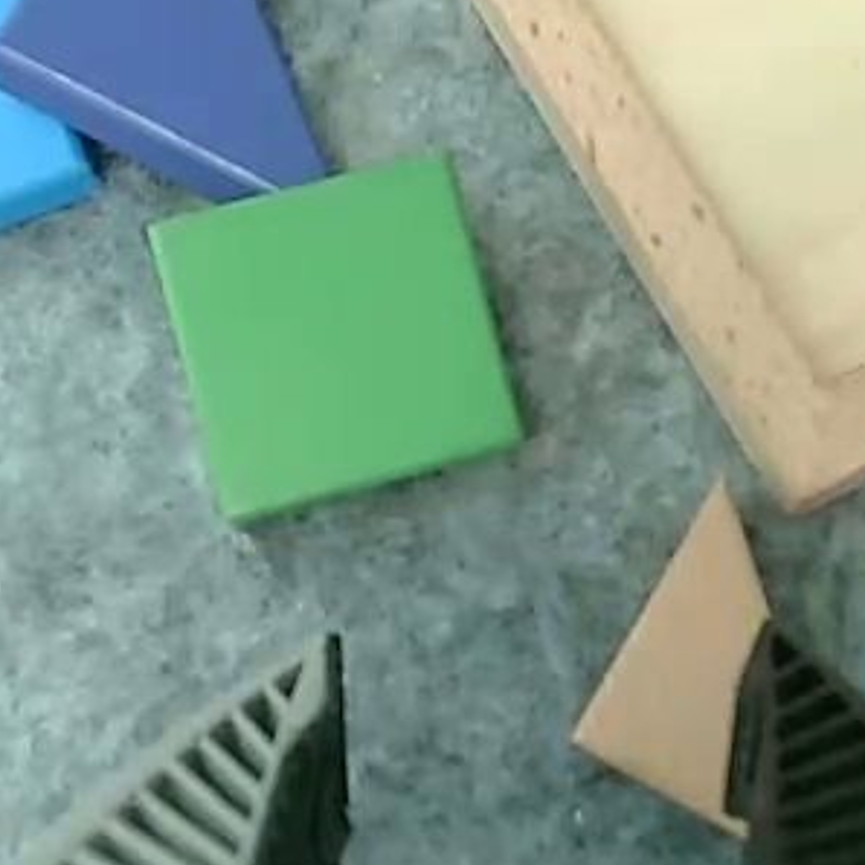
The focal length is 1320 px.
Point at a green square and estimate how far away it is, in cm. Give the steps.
Pixel: (329, 306)
Edges: (298, 188), (374, 486)
Apparent size = √((374 - 298)² + (486 - 188)²) = 308 px
Physical size ≈ 3.1 cm
Depth = focal length × physical size / apparent size = 1320 × 3.1 / 308 = 13.3 cm
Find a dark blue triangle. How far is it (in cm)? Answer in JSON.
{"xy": [143, 44], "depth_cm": 14.5}
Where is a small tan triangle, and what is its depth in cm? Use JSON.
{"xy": [657, 715], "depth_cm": 12.8}
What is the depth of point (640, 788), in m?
0.139
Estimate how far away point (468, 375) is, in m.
0.131
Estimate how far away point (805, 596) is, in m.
0.140
